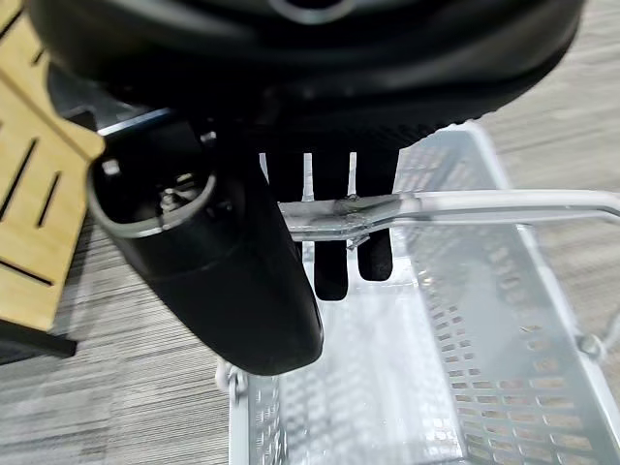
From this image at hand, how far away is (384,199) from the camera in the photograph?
10.7cm

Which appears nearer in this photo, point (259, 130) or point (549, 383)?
point (259, 130)

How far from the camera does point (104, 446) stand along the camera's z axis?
621 millimetres

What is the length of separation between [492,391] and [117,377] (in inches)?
30.67

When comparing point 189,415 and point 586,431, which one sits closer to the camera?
point 586,431

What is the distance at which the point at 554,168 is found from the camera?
2.501 feet

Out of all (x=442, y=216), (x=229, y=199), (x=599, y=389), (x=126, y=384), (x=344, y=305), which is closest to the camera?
(x=229, y=199)

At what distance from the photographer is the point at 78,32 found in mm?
42

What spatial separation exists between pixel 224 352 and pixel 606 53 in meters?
1.48

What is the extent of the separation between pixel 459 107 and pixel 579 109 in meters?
1.15

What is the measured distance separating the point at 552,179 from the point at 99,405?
1.23 meters

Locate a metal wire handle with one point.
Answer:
[455,205]

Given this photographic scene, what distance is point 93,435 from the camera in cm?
63.7

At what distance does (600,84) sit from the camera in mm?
876

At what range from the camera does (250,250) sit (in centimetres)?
6.3

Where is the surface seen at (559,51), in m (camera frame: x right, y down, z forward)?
(0.051, -0.038, 0.058)

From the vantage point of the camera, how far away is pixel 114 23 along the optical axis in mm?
41

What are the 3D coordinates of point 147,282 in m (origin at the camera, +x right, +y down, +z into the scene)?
(-0.034, 0.009, 0.063)
